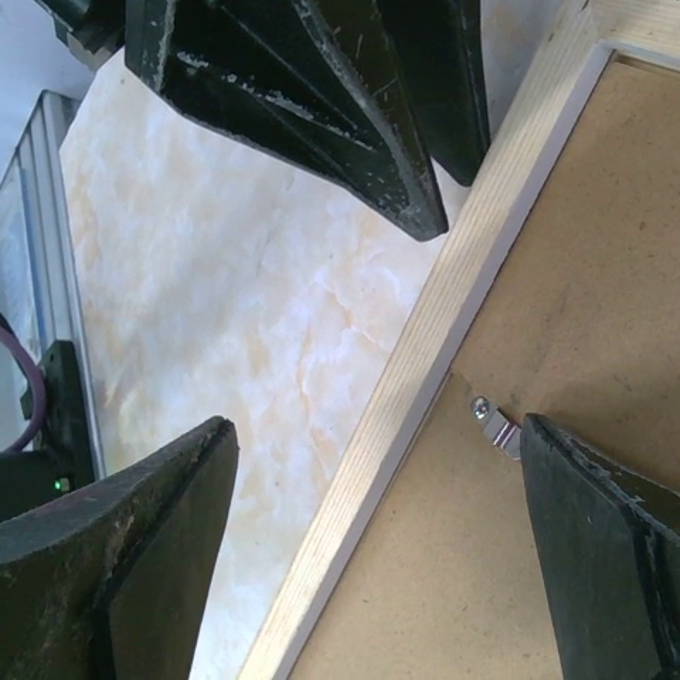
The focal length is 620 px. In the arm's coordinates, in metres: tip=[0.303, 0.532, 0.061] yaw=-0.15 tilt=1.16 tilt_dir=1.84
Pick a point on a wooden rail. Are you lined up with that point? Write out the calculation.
Wooden rail: at (417, 353)
Going straight down, the gripper lands at: (454, 428)
Gap right in the picture ≈ -0.008 m
Gap up in the picture ≈ 0.021 m
Picture right, in the arm's axes = (cos(yaw), sin(yaw)) = (cos(-0.15), sin(-0.15)) = (0.989, -0.149)
Picture up, in the arm's axes = (-sin(yaw), cos(yaw)) = (0.149, 0.989)
Move = gap right × picture right + gap up × picture up = -0.008 × (0.989, -0.149) + 0.021 × (0.149, 0.989) = (-0.005, 0.022) m
Target = tip + move = (0.303, 0.532) + (-0.005, 0.022) = (0.298, 0.554) m
Distance to move = √((-0.005)² + 0.022²) = 0.023 m
Lined up (within 0.02 m)? 0.023 ≥ 0.02, so no
